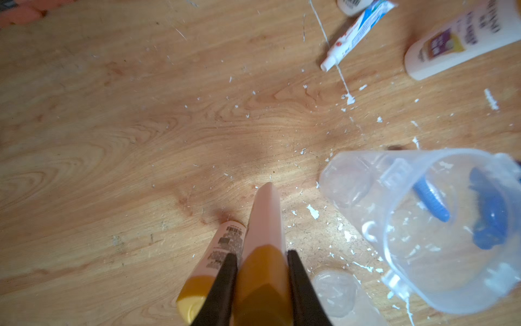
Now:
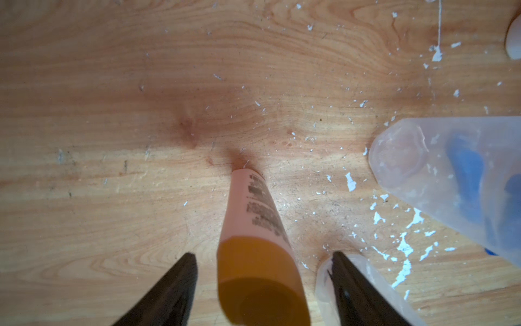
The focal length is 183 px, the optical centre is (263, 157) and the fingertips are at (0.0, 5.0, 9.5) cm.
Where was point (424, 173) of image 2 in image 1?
[377, 188]
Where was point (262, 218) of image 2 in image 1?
[216, 262]
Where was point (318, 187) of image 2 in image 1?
[288, 221]
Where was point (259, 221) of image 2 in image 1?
[212, 264]
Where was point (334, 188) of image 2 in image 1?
[301, 219]
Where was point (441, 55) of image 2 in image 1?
[353, 98]
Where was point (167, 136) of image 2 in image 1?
[173, 211]
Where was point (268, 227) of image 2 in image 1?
[217, 266]
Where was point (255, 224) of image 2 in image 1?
[208, 267]
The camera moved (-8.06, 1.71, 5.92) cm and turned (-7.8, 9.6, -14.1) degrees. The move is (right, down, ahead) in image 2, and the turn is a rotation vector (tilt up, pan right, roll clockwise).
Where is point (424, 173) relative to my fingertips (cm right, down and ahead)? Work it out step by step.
Match in image 1: (377, 188)
Lens distortion: small
Without the rotation = (377, 188) rotated by (7.8, -9.6, 14.1) degrees = (330, 182)
Disparity in x = 330 − 424 = -94 px
Pixels from centre = 330 − 263 = 67 px
Depth = (focal length × move right − pixels from centre × move ahead) ÷ disparity = (183 × (-8.06) − 67 × 5.92) ÷ (-94) = (-1474.98 − 396.64) ÷ (-94) = -1871.62 ÷ (-94) = 19.9 cm
Right of the camera = (x − centre x) × depth ÷ focal length = (424 − 263) × 19.9 ÷ 183 = 17.5 cm
Down from the camera = (y − centre y) × depth ÷ focal length = (173 − 157) × 19.9 ÷ 183 = 1.7 cm
From the fingertips = (right, down, depth) − fingertips = (17.5, 1.7, 19.9) − (0.0, 5.0, 9.5) = (17.5, -3.3, 10.4) cm
Would the fingertips close on that exact spot? no
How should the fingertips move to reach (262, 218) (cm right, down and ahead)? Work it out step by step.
Match in image 1: (216, 262)
Lens distortion: small
Without the rotation = (216, 262) rotated by (7.8, -9.6, 14.1) degrees = (164, 219)
Disparity in x = 164 − 262 = -98 px
Pixels from centre = 164 − 263 = -99 px
Depth = (focal length × move right − pixels from centre × move ahead) ÷ disparity = (183 × (-8.06) − (-99) × 5.92) ÷ (-98) = (-1474.98 − (-586.08)) ÷ (-98) = -888.9 ÷ (-98) = 9.1 cm
Right of the camera ≈ 0.0 cm
Down from the camera ≈ 2.8 cm
From the fingertips = (right, down, depth) − fingertips = (0.0, 2.8, 9.1) − (0.0, 5.0, 9.5) = (0.0, -2.2, -0.4) cm
Would the fingertips close on that exact spot? no
